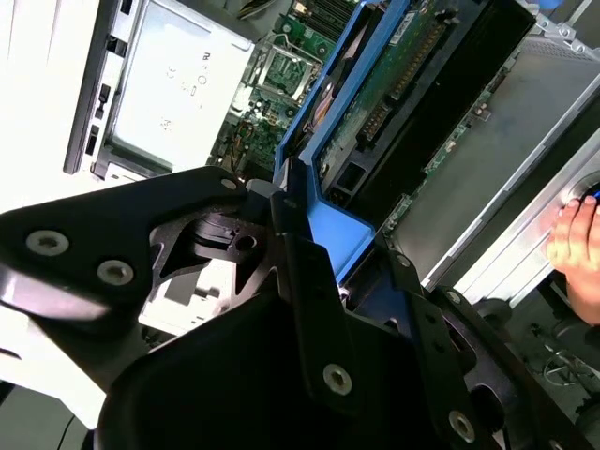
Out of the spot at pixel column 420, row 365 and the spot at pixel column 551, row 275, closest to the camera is the spot at pixel column 420, row 365.
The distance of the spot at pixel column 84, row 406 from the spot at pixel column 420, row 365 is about 7 centimetres.
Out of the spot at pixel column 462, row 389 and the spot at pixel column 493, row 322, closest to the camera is the spot at pixel column 462, row 389.
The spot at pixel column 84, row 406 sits 6 centimetres from the camera.
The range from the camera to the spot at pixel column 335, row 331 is 8 centimetres.
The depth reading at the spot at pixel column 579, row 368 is 174 centimetres.
